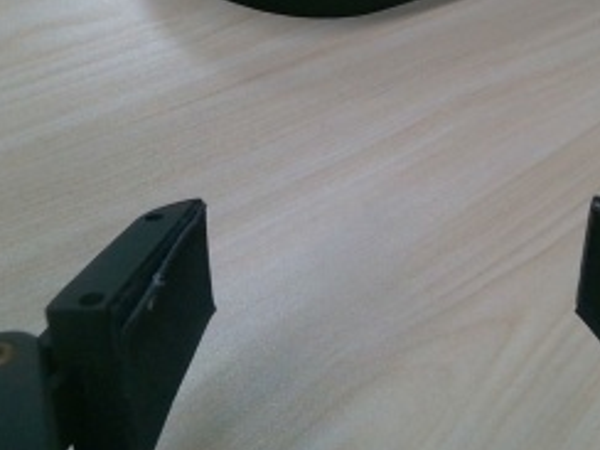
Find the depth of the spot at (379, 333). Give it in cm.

15.5 cm

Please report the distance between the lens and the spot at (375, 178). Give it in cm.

18.2 cm

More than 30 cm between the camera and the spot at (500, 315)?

No

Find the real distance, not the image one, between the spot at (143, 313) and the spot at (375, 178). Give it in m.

0.121 m

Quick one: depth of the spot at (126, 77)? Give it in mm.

186 mm

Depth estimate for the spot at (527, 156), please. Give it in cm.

19.9 cm

